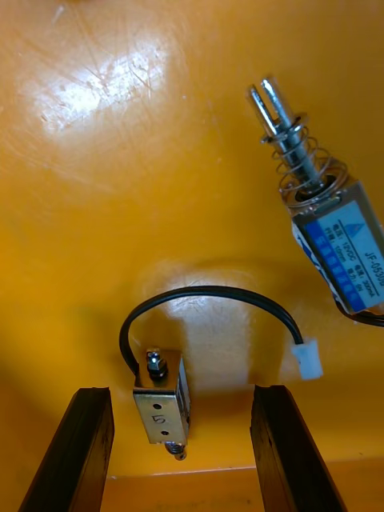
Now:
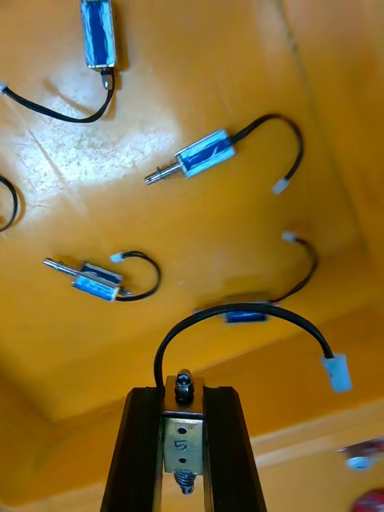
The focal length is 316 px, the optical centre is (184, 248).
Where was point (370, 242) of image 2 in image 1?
out of view
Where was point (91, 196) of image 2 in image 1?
out of view
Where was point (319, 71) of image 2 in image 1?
out of view
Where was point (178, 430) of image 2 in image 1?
moved
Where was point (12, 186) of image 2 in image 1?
out of view
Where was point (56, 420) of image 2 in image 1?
[115, 476]
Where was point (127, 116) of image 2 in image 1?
out of view
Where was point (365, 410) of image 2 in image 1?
out of view
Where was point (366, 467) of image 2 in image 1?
out of view
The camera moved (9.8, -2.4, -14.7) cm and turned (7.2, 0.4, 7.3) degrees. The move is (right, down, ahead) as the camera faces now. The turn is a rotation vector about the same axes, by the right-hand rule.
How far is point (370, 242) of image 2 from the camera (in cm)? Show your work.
Same point in image 1: out of view, so can't triangulate
Depth by eye ≈ 19.9 cm
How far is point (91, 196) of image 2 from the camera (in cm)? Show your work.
Same point in image 1: out of view, so can't triangulate
Depth by eye ≈ 20.1 cm
